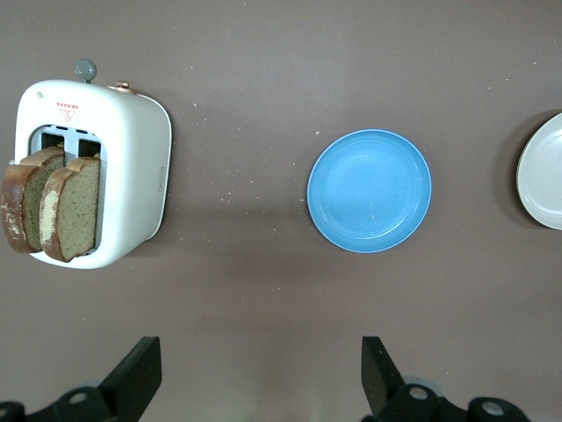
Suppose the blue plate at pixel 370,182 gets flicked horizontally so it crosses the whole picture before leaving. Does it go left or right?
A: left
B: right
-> A
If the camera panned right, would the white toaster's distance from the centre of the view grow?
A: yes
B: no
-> A
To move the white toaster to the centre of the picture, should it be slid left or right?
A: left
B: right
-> B
